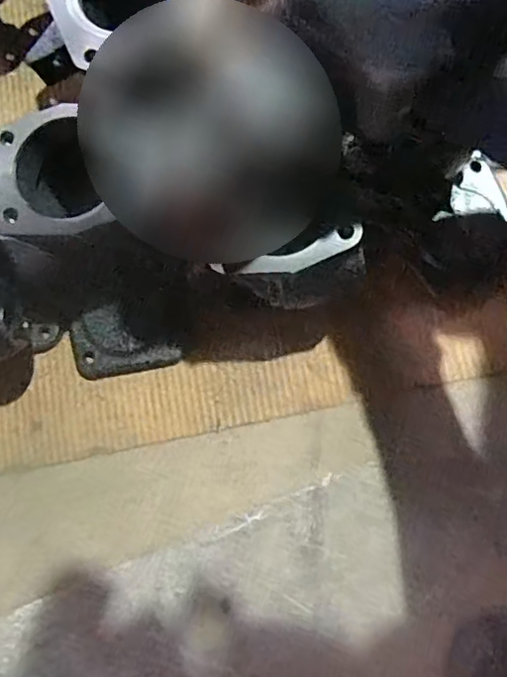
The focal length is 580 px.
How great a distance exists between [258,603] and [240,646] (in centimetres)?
3.3

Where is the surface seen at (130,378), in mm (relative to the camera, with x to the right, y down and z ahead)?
(-102, 28, 496)

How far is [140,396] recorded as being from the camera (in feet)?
1.629

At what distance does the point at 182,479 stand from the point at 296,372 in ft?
0.406

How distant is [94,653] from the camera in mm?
495

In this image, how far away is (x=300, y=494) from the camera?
489 millimetres

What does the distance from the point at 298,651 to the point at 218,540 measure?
0.098 meters

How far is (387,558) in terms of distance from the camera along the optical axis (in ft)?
1.577

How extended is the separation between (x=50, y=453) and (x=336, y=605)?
25.1 cm

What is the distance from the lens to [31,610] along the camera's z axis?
499 mm

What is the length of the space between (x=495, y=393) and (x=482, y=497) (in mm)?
81

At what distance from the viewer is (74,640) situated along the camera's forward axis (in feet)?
1.623

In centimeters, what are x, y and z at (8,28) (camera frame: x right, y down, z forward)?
(-23.8, -30.1, 51.7)

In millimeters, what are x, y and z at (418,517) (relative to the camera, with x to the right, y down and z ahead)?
(130, 134, 484)

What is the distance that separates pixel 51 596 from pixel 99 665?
62 mm

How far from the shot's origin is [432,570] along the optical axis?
47.7 cm

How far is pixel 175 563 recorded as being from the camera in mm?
492

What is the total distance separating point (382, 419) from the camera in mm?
490
